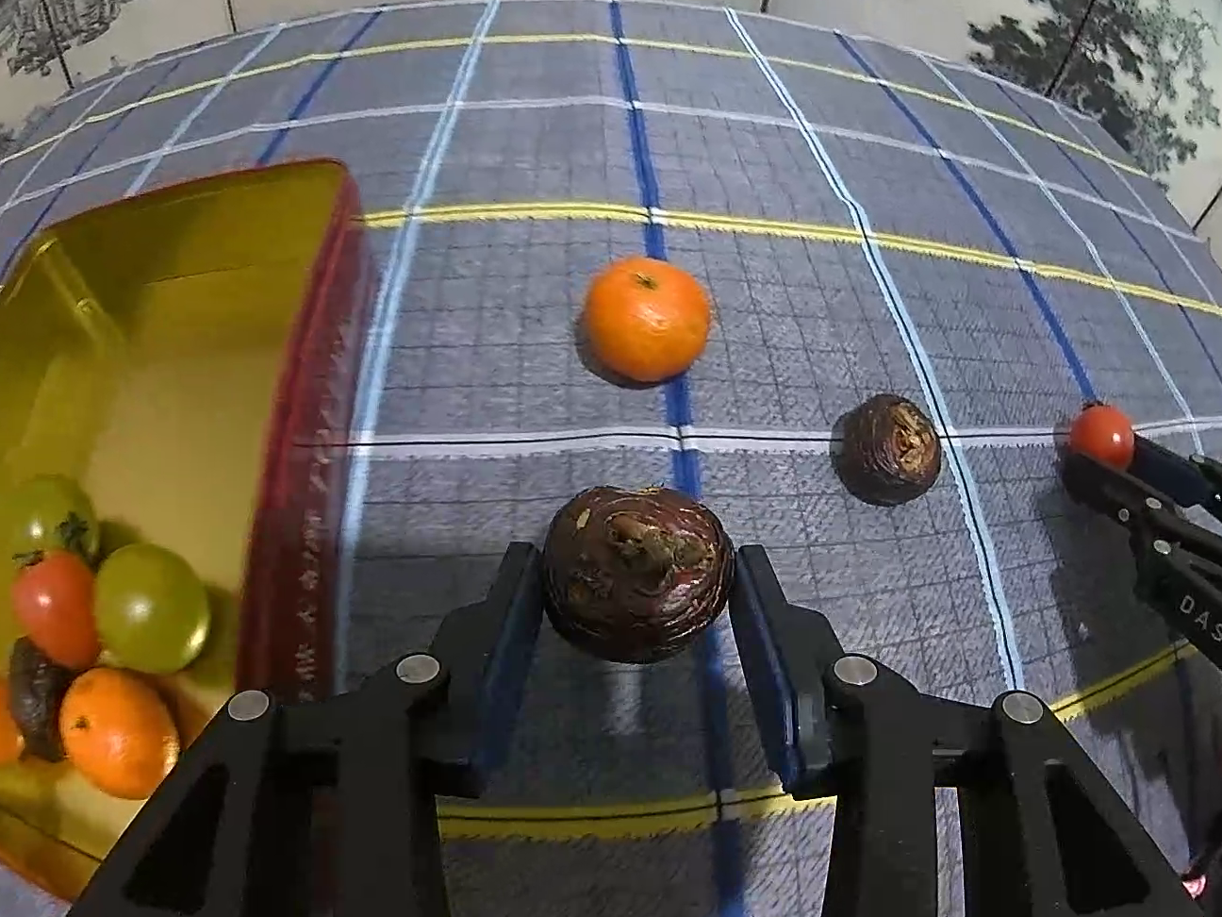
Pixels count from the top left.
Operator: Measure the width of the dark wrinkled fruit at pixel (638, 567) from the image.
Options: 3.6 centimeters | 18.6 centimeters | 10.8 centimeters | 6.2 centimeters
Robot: 3.6 centimeters
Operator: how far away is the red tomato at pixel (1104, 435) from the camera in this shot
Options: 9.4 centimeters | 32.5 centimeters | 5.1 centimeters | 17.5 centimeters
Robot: 17.5 centimeters
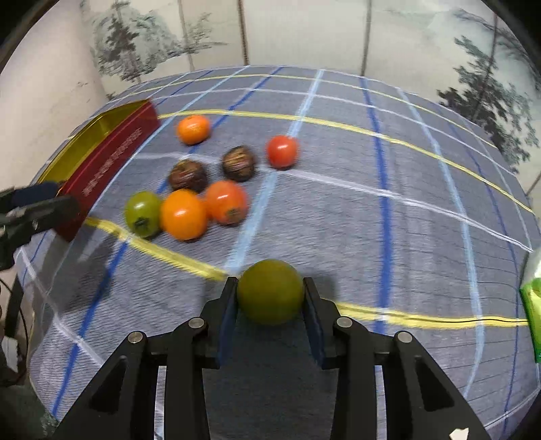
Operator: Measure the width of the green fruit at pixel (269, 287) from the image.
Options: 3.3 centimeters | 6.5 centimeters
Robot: 3.3 centimeters
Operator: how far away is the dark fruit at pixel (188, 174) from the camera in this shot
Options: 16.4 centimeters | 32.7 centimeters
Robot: 16.4 centimeters
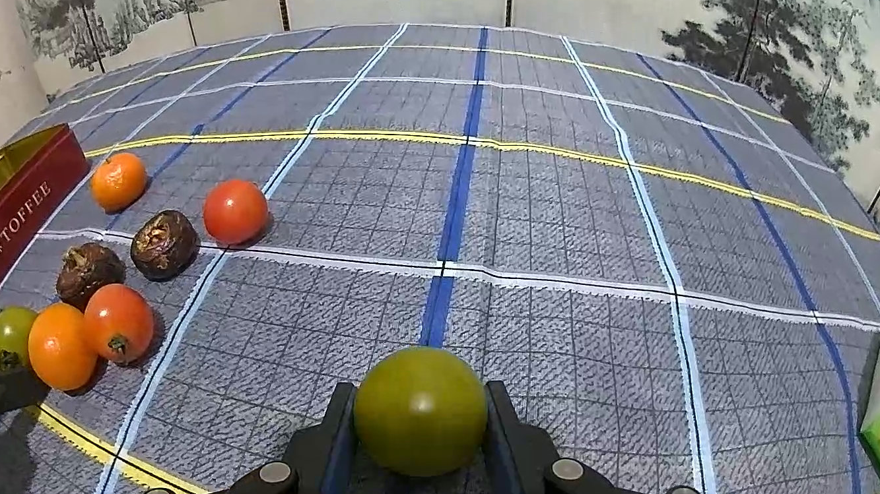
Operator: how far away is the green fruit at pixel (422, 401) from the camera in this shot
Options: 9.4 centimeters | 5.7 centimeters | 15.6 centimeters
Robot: 9.4 centimeters
